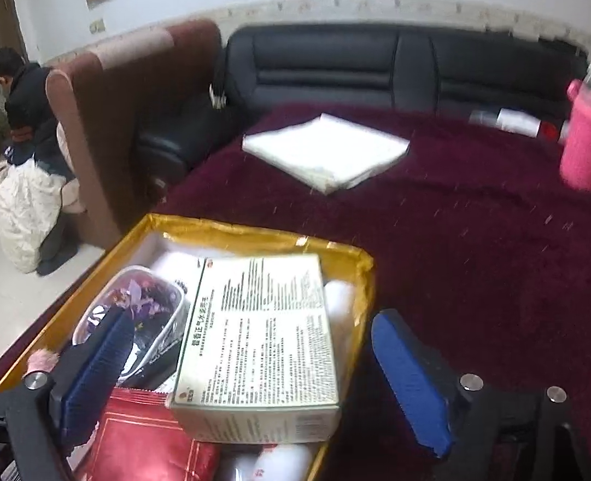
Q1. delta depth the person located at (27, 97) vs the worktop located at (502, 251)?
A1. 727 millimetres.

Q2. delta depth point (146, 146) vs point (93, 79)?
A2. 239 millimetres.

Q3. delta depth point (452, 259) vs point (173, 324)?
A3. 66 millimetres.

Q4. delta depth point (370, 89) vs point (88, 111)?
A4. 292 millimetres.

